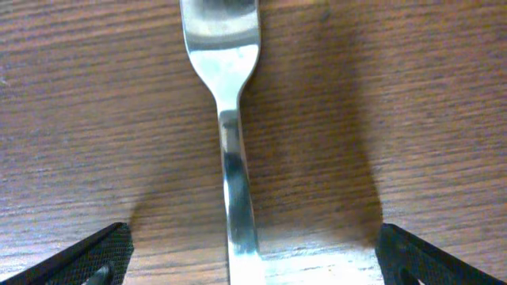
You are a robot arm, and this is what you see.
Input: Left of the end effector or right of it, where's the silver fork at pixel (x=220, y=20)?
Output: left
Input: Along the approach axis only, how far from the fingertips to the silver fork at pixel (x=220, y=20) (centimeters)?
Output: ~2.4 cm
